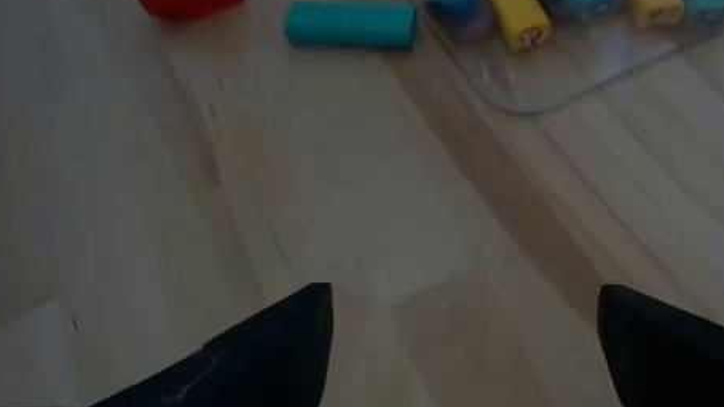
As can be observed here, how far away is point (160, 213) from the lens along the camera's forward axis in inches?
11.03

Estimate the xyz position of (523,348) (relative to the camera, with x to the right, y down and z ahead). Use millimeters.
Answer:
(69, 62, 214)

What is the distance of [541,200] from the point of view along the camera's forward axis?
0.245 meters

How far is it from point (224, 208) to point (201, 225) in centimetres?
1.4

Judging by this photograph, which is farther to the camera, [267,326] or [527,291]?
[527,291]

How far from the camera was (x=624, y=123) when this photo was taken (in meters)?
0.257

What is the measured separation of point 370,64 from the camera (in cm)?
30.5

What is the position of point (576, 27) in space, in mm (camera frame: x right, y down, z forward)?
(125, -102, 291)

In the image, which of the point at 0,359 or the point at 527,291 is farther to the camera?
the point at 0,359

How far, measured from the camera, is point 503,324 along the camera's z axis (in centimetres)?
22.1

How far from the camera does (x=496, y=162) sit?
260 millimetres

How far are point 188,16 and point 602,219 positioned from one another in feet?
0.911

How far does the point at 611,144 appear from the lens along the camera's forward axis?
0.252 meters

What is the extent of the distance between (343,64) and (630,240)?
0.185 meters

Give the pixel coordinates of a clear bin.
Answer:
(656, 24)

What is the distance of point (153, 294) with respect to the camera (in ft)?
0.848

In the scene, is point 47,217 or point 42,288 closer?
point 42,288

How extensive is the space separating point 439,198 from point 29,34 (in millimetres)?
298
